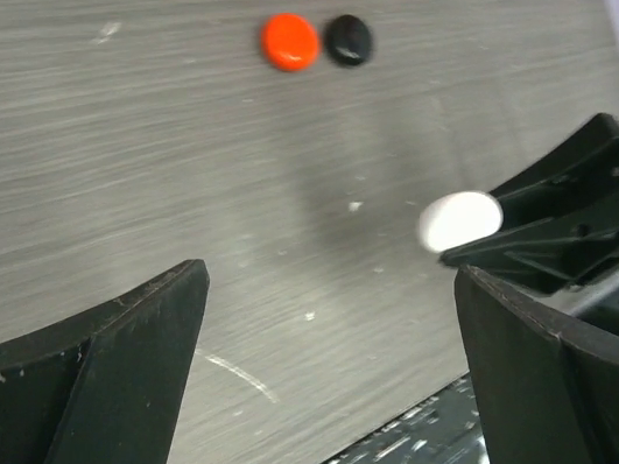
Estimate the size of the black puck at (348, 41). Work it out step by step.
True size ≈ 4.7 cm
Endpoints: (348, 15), (348, 65)
Size in the image = 65 - 15 = 50 px
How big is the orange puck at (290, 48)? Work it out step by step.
True size ≈ 4.8 cm
Endpoints: (290, 14), (290, 70)
Size in the image = 70 - 14 = 56 px
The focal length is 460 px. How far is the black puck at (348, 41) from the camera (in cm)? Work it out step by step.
Distance from the camera = focal length * true size / size in the image = 460 * 4.7 / 50 = 43.2 cm
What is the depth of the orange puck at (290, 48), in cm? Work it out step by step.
Distance from the camera = focal length * true size / size in the image = 460 * 4.8 / 56 = 39.4 cm
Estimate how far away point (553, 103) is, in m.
0.569
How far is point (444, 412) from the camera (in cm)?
43.0
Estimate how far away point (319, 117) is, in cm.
41.4
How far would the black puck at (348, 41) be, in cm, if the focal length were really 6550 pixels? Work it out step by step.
Distance from the camera = focal length * true size / size in the image = 6550 * 4.7 / 50 = 615.7 cm
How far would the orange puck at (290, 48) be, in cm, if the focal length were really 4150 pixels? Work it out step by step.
Distance from the camera = focal length * true size / size in the image = 4150 * 4.8 / 56 = 355.7 cm
